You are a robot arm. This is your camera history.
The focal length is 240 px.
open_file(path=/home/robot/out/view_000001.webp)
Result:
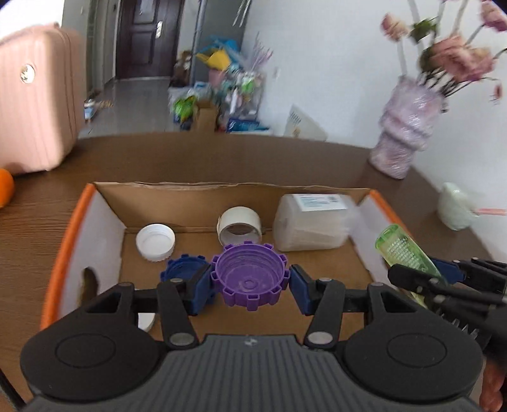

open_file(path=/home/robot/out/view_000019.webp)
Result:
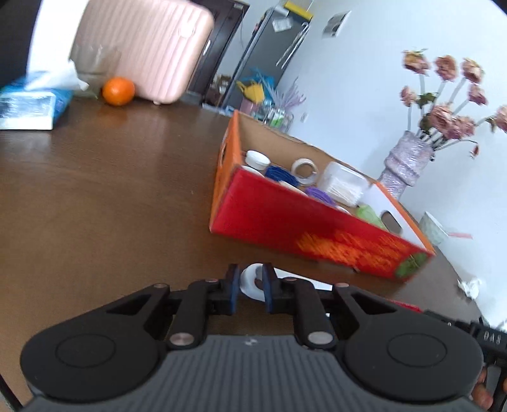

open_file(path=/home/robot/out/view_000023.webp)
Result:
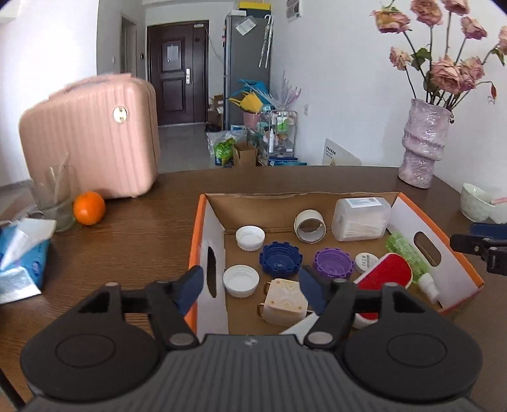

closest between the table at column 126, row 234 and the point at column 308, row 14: the table at column 126, row 234
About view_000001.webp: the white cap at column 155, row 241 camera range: 0.217 metres
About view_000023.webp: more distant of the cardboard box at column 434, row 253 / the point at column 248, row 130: the point at column 248, row 130
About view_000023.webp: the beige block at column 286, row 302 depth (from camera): 0.212 metres
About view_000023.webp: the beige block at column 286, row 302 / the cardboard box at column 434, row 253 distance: 0.231 metres
